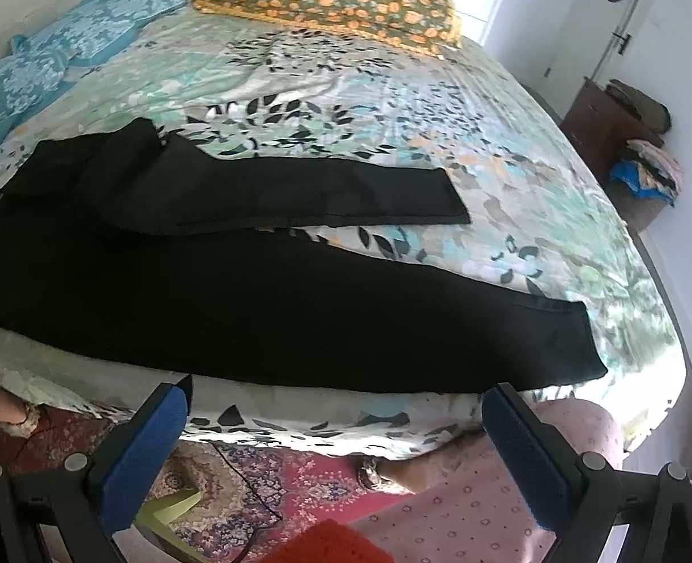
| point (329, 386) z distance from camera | 31.7cm |
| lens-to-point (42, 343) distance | 26.7cm |
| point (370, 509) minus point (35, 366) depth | 36.1cm |
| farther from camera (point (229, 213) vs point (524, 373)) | point (229, 213) |
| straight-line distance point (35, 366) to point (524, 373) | 55.7cm |
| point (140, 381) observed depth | 28.6cm |
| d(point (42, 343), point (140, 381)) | 13.5cm |
